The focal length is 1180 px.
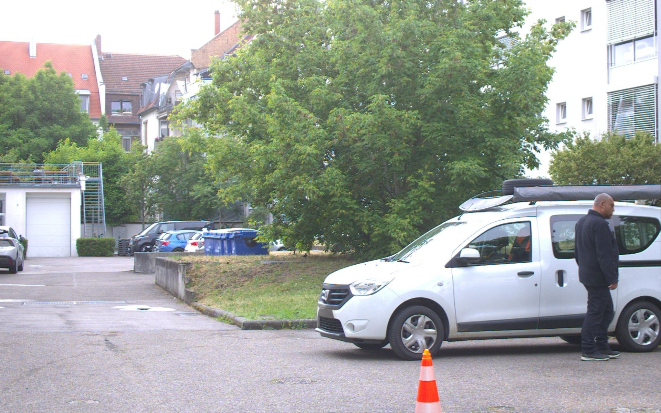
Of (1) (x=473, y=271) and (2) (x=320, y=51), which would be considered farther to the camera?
(2) (x=320, y=51)

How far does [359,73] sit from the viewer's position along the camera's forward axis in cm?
2426

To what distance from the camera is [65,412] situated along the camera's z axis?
9377mm

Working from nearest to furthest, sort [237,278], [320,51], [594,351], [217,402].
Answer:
[217,402], [594,351], [237,278], [320,51]

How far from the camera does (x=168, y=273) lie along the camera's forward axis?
100.0 feet

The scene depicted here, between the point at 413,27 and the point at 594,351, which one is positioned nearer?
the point at 594,351

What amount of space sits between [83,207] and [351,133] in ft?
144

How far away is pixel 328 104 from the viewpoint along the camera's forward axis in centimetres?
2463

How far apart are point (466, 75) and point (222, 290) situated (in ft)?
21.7

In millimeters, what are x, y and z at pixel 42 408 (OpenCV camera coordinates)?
(-2323, 1663, 9584)

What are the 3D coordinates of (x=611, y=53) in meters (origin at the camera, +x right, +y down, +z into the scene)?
(9.54, -4.97, 39.70)

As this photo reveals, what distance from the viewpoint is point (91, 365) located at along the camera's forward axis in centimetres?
1295

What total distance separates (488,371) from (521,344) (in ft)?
3.58

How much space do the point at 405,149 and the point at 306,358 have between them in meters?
11.1

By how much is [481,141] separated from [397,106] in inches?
84.7

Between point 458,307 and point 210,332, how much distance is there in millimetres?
5995

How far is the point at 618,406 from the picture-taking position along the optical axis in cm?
946

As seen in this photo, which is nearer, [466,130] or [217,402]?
[217,402]

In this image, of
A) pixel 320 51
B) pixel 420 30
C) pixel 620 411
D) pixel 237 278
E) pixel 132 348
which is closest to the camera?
pixel 620 411

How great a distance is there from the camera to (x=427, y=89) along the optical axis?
84.3 ft

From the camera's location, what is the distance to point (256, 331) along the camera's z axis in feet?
57.6

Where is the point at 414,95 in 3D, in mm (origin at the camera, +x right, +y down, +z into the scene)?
(1778, -2193, 24406)

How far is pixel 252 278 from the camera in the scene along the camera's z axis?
2461 centimetres
